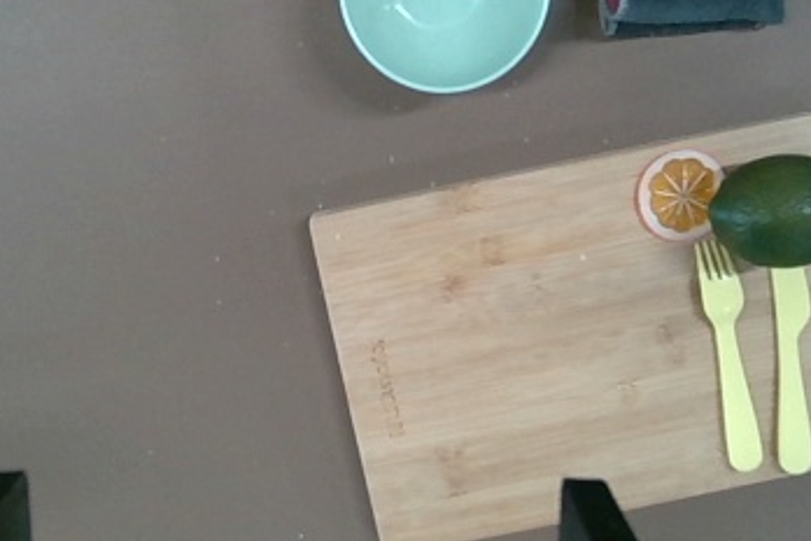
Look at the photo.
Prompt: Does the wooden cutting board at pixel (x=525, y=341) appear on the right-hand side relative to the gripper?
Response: Yes

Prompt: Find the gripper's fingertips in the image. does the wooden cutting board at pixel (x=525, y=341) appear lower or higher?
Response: The wooden cutting board at pixel (x=525, y=341) is higher in the image.

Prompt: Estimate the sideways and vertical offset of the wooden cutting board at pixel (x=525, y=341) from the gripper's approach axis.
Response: It's 12.0cm to the right and 9.7cm down in the gripper's frame.

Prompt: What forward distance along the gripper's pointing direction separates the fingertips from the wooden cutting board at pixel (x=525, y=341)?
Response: Around 40.8cm to go.

